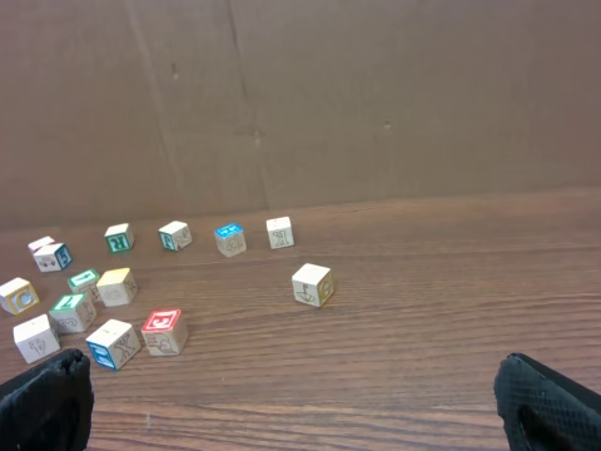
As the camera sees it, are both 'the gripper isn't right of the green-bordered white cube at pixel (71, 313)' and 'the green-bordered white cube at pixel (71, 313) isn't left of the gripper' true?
No.
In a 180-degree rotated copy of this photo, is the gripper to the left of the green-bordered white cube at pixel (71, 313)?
Yes.
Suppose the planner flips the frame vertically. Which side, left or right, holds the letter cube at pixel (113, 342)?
Left.
